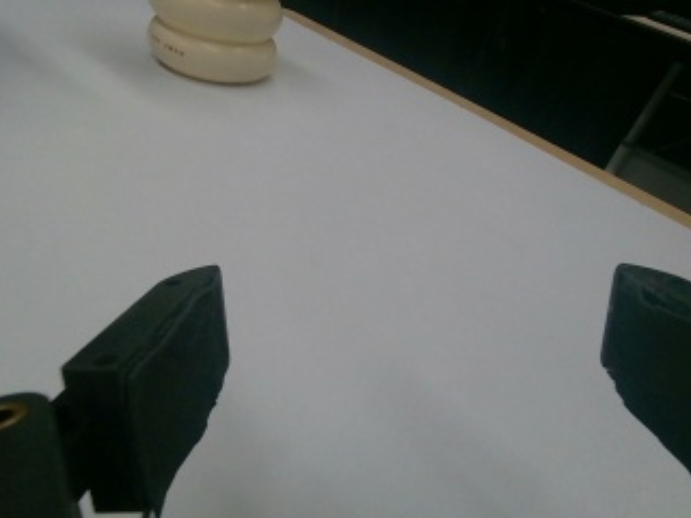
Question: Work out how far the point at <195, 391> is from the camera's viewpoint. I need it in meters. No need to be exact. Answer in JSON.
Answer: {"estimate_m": 0.08}

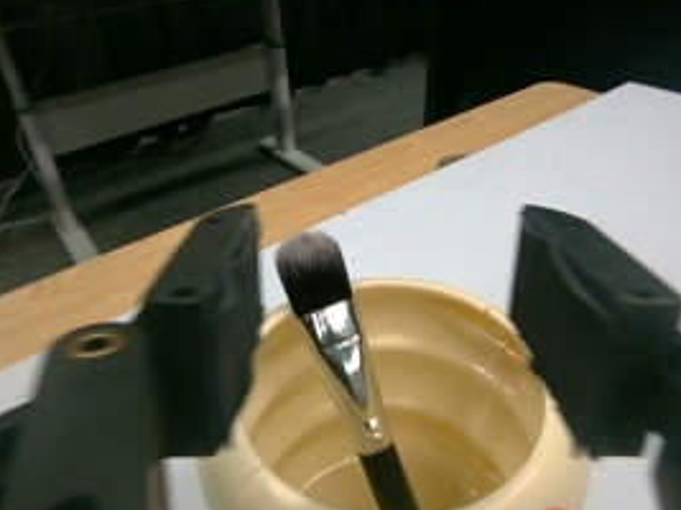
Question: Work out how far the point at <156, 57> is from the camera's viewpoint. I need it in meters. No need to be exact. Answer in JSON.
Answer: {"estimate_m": 1.74}

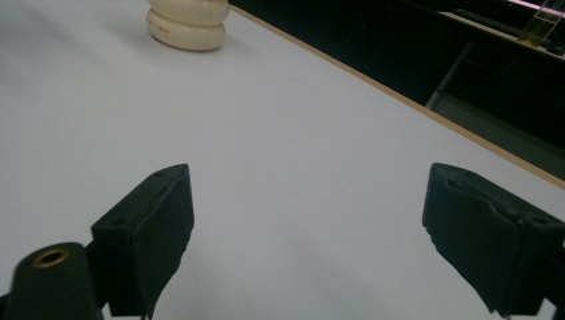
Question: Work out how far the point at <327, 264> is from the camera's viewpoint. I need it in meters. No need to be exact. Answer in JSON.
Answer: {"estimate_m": 0.18}

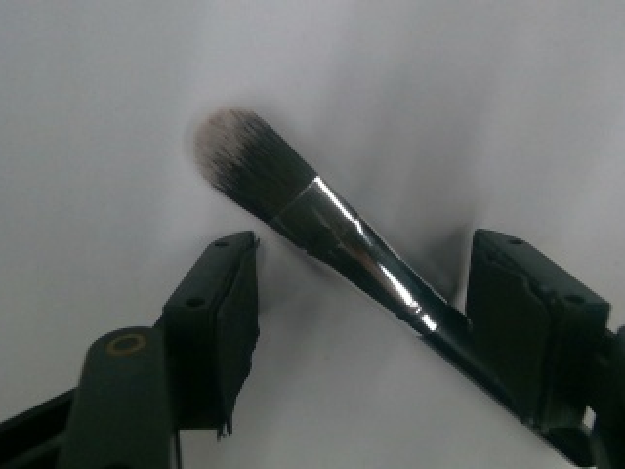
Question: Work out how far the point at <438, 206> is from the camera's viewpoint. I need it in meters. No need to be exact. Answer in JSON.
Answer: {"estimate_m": 0.10}

